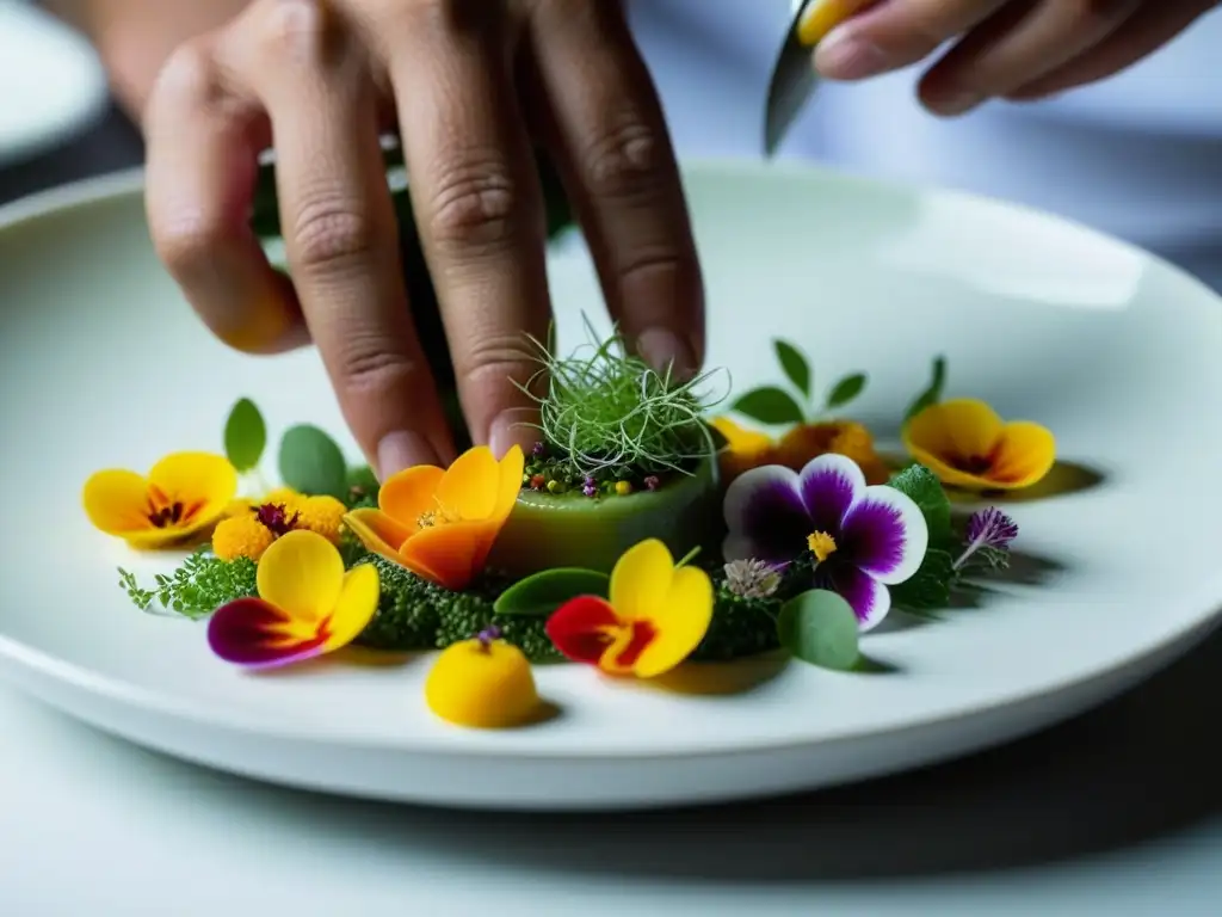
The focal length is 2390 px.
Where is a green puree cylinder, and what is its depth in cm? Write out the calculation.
Location: (608, 524)
Edges: (493, 549), (720, 503)
Size in the image = √((720 - 493)² + (549 - 503)²) = 232 px
Actual size ≈ 3.9 cm
Depth = focal length · actual size / size in the image = 2390 · 3.9 / 232 = 40.2 cm
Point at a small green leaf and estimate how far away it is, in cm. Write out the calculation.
Location: (550, 591)
Edges: (493, 607), (610, 577)
Size in the image = √((610 - 493)² + (607 - 577)²) = 121 px
Actual size ≈ 1.9 cm
Depth = focal length · actual size / size in the image = 2390 · 1.9 / 121 = 37.5 cm
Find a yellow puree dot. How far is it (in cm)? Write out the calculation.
Location: (481, 685)
Edges: (425, 681), (538, 693)
Size in the image = √((538 - 425)² + (693 - 681)²) = 114 px
Actual size ≈ 1.6 cm
Depth = focal length · actual size / size in the image = 2390 · 1.6 / 114 = 33.5 cm
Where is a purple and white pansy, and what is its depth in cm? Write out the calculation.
Location: (829, 528)
Edges: (727, 492), (920, 562)
Size in the image = √((920 - 727)² + (562 - 492)²) = 205 px
Actual size ≈ 3.4 cm
Depth = focal length · actual size / size in the image = 2390 · 3.4 / 205 = 39.6 cm
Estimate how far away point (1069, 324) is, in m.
0.523
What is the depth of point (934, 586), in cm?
39.2
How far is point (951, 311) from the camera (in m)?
0.537
